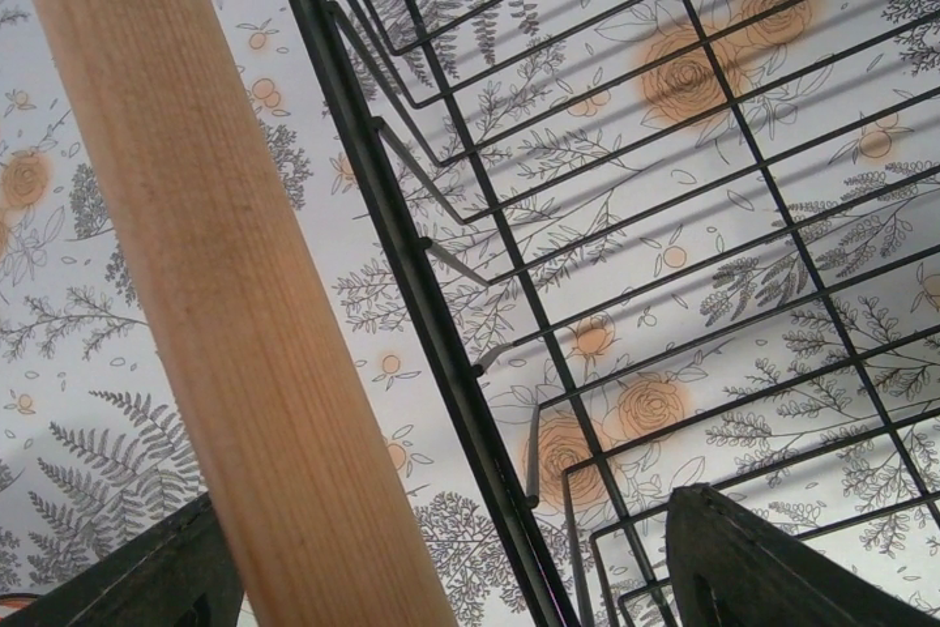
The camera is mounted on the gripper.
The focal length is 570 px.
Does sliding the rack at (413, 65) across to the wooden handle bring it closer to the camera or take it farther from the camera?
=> closer
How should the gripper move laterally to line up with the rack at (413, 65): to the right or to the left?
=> left
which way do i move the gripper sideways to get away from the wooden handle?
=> right
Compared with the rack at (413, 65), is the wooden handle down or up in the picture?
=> down
